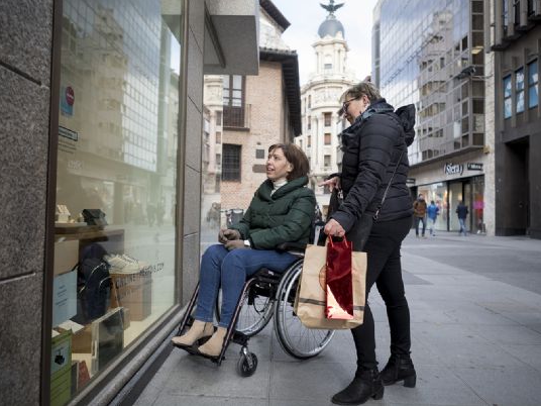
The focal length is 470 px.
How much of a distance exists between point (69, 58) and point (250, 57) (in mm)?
5571

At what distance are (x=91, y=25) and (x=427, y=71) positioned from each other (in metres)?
29.9

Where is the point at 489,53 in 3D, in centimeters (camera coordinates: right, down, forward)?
(1038, -712, 2250)

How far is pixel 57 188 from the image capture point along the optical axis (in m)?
2.08

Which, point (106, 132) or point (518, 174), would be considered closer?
point (106, 132)

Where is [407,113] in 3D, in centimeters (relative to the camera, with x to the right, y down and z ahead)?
(88, -58, 306)

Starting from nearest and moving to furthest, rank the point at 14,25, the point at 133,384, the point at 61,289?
the point at 14,25
the point at 61,289
the point at 133,384

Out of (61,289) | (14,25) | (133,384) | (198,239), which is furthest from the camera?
(198,239)

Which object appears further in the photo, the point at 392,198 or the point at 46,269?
the point at 392,198

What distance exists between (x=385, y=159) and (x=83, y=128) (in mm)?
1757

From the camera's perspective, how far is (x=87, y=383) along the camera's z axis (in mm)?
2398

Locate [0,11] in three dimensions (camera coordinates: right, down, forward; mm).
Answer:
(-852, -604, 1488)

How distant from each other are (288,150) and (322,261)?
1326 mm

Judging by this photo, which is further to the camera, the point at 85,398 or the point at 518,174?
the point at 518,174

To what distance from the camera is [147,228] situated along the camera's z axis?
3.66 meters

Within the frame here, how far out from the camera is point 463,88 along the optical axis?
24.6 m

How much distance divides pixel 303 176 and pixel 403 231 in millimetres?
1098

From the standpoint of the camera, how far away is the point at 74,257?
2.45 meters

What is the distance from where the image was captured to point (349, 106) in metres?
3.10

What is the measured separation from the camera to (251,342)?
406 centimetres

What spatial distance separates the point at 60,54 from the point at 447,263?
997cm

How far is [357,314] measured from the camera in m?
2.66

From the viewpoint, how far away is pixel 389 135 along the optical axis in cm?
282
